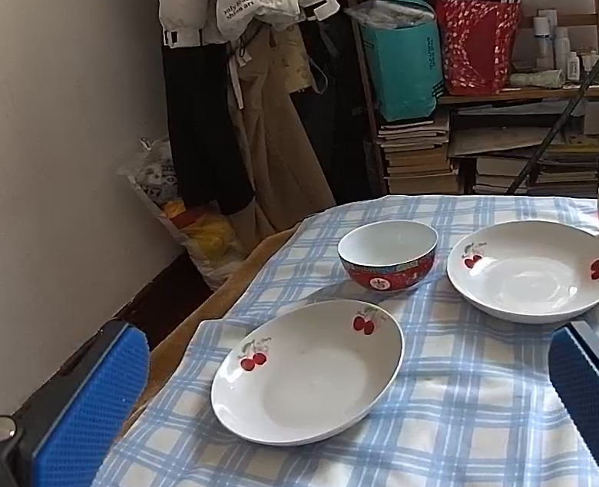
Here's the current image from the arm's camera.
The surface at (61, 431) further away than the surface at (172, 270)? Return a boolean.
False

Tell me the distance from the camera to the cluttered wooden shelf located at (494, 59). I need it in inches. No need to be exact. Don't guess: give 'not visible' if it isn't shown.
40 in

